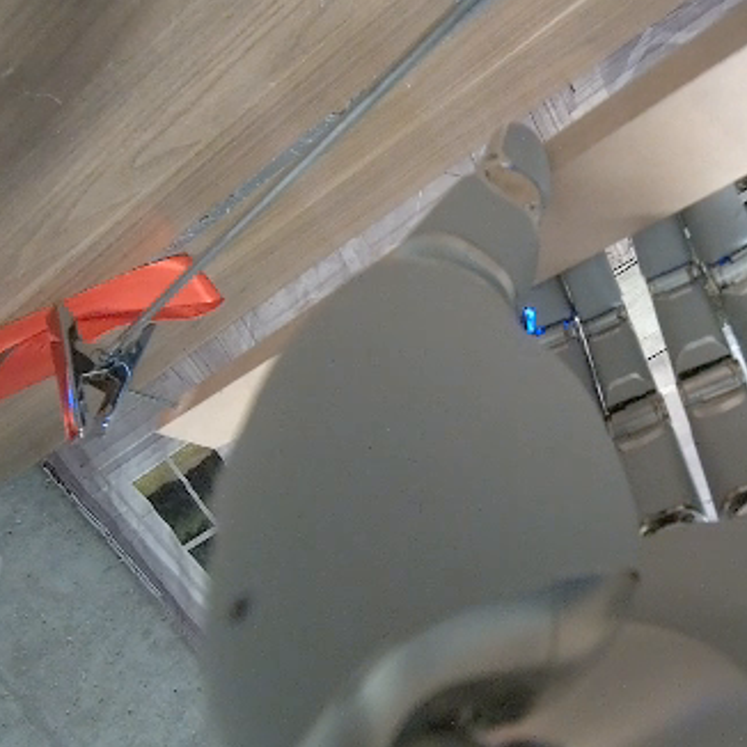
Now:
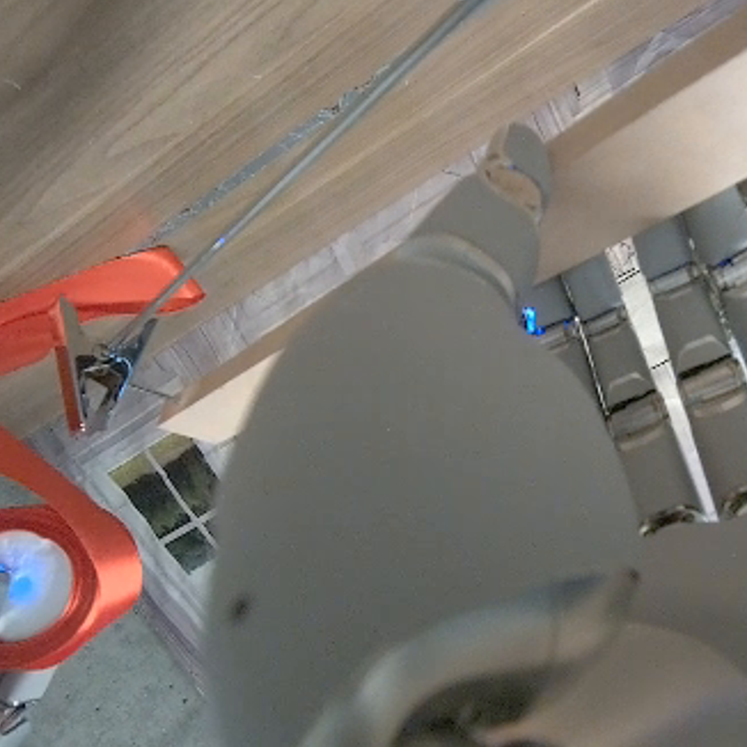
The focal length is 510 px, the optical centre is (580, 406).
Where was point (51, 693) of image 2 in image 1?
[86, 697]
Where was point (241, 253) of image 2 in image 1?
[255, 259]
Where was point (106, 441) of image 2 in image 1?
[129, 451]
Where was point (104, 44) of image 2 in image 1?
[134, 58]
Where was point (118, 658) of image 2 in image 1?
[147, 663]
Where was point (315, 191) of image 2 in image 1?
[324, 195]
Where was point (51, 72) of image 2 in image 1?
[88, 86]
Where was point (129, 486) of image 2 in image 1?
[153, 495]
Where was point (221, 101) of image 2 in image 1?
[237, 109]
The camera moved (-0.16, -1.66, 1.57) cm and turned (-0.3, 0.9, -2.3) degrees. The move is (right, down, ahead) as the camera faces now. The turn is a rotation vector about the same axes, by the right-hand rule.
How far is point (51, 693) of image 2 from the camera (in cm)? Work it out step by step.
In image 1: (86, 697)
Lens distortion: small, but non-square pixels can throw off triangulation
Estimated depth: about 77.2 cm
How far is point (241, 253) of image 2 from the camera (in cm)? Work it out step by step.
In image 1: (255, 259)
Lens distortion: small, but non-square pixels can throw off triangulation
Estimated depth: about 52.2 cm
